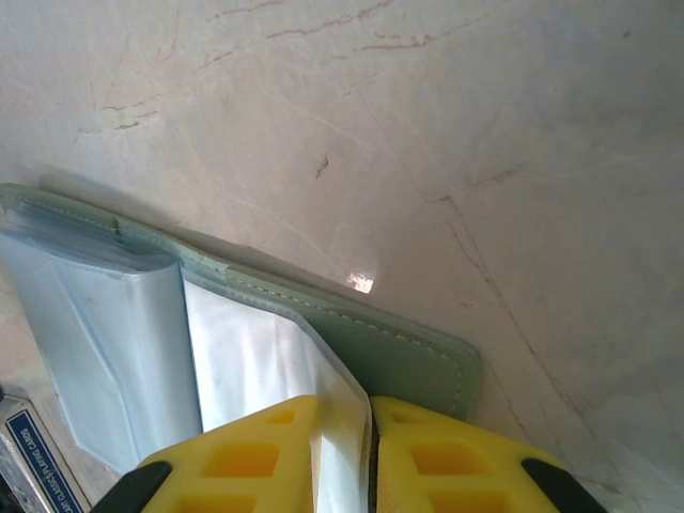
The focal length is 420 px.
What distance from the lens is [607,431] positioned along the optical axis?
2.70 inches

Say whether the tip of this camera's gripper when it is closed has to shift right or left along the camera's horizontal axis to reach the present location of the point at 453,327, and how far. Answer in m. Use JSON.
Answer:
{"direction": "right", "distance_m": 0.020}

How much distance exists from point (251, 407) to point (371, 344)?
0.047 metres

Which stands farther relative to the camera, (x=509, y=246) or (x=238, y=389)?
(x=238, y=389)

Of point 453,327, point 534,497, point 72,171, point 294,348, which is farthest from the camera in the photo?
point 72,171

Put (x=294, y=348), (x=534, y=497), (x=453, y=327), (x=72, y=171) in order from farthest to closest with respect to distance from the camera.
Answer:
1. (x=72, y=171)
2. (x=294, y=348)
3. (x=453, y=327)
4. (x=534, y=497)

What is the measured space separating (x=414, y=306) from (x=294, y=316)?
0.095 ft

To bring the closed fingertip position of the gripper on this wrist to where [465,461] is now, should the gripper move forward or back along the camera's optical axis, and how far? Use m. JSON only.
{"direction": "back", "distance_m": 0.024}

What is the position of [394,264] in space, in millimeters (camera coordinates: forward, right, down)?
(78, 11, 1)

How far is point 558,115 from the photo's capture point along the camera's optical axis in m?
0.055

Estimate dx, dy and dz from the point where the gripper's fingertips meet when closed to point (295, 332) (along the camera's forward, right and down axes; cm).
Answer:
(0.2, -1.1, -1.8)

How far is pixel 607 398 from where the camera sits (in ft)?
0.218

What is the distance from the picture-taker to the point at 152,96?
0.309 feet

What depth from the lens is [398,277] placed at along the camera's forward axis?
0.257 feet

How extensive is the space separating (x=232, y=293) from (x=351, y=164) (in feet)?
0.153

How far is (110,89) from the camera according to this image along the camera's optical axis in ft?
0.330

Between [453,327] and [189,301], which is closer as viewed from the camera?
[453,327]

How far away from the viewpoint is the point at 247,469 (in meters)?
0.071

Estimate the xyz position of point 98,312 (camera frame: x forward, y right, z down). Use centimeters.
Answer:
(11.8, -6.7, 1.5)

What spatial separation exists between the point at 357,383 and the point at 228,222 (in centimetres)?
4.6

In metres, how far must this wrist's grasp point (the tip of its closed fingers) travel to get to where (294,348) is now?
0.019

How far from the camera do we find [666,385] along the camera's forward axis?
0.061 metres

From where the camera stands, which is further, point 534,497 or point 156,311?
point 156,311

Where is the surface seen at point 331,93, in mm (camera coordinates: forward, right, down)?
(71, -1, -28)

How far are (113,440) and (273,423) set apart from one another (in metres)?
0.107

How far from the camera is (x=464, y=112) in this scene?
0.201 ft

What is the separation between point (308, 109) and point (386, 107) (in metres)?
0.015
